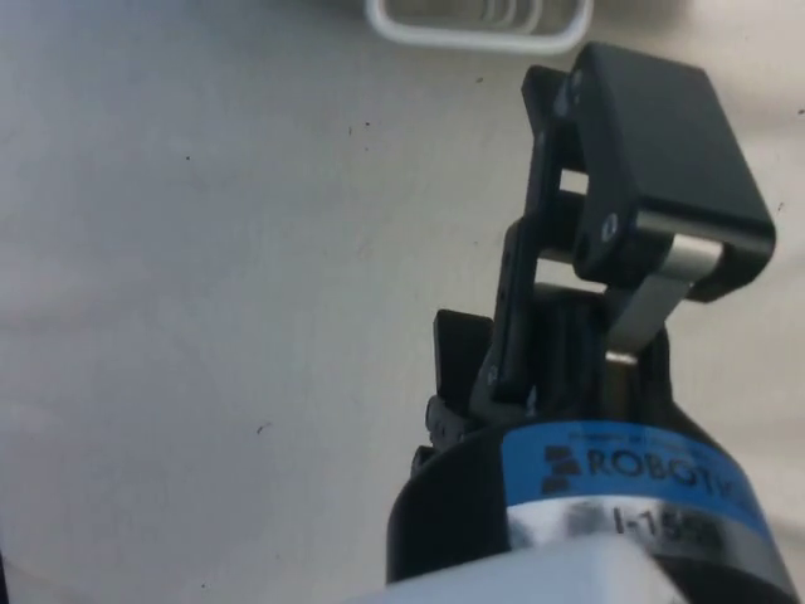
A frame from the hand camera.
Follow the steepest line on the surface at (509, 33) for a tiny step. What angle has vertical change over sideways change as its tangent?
5°.

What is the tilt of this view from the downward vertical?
21°.

